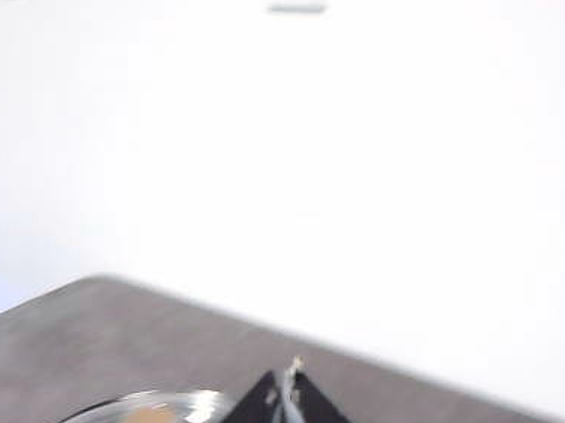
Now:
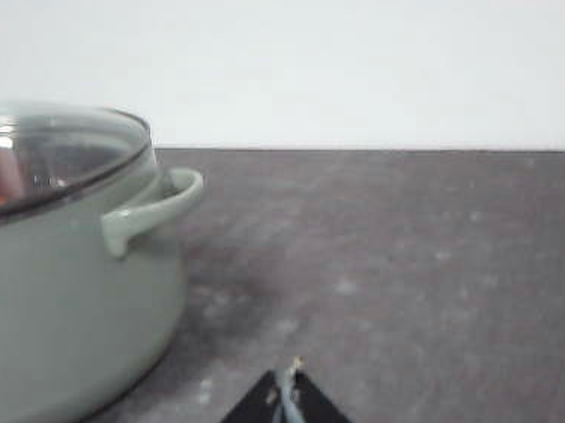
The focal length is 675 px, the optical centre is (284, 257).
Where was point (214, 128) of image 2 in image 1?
[344, 331]
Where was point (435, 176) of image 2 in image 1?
out of view
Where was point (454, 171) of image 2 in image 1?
out of view
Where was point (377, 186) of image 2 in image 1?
out of view
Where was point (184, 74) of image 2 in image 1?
[328, 283]
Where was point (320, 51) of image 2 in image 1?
[451, 302]
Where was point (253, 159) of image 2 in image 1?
[374, 377]
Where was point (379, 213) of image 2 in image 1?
out of view
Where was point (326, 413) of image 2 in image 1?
on the gripper
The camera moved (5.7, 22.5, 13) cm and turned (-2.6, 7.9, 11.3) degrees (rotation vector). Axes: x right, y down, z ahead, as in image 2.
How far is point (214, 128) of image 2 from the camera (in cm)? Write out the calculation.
In image 1: (344, 331)
Lens distortion: small
Without the rotation = (344, 331) rotated by (2.6, -7.9, -11.3) degrees = (262, 296)
Shift in y = 296 - 128 = 168 px
Pixels from centre = 296 - 257 = 39 px
Depth = (focal length * move down - pixels from centre * move ahead) / shift = (675 * 22.5 - 39 * 13) / 168 = (15187.5 - 507) / 168 = 14680.5 / 168 = 87.4 cm
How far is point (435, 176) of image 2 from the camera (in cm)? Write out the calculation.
In image 1: out of view, so can't triangulate
Depth by eye ≈ 69.7 cm
